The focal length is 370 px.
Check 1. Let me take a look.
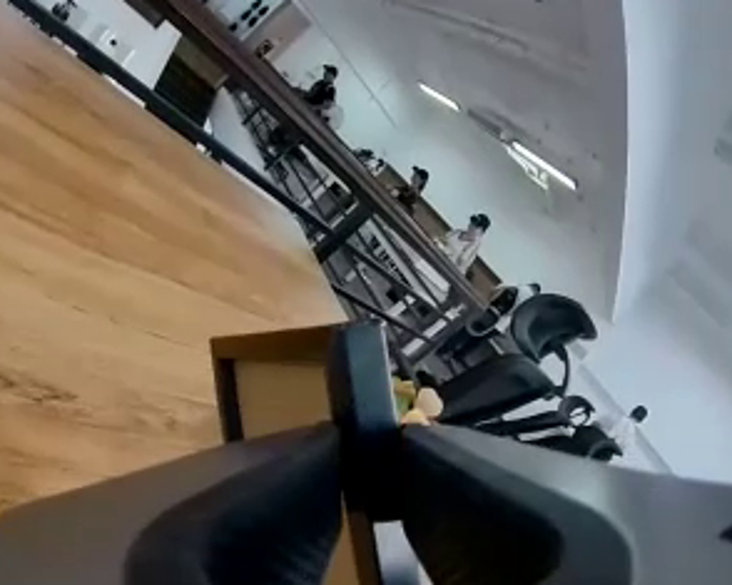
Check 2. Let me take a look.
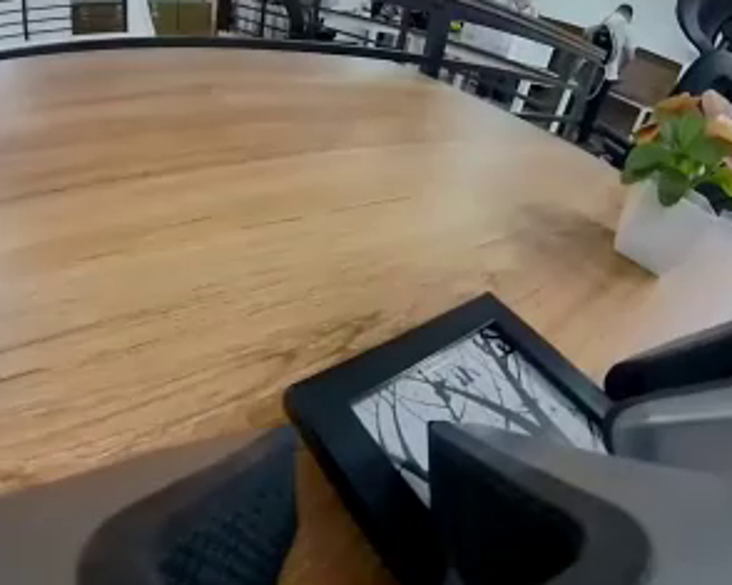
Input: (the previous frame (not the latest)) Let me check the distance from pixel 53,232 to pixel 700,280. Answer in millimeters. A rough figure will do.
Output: 5629
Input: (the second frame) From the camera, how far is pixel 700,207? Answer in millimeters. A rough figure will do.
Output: 218
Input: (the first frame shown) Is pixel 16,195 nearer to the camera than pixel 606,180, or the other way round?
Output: pixel 16,195
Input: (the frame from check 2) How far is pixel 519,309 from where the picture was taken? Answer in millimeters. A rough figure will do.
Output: 197
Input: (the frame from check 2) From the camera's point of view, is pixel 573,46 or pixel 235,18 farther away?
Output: pixel 235,18
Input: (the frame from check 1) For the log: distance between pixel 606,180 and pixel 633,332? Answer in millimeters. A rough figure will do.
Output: 3223
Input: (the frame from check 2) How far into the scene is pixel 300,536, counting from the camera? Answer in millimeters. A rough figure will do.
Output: 100
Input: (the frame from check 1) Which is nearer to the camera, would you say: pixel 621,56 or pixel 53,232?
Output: pixel 53,232
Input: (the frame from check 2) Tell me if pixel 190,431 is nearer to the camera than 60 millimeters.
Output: No.
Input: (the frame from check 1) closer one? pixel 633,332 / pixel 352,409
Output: pixel 352,409
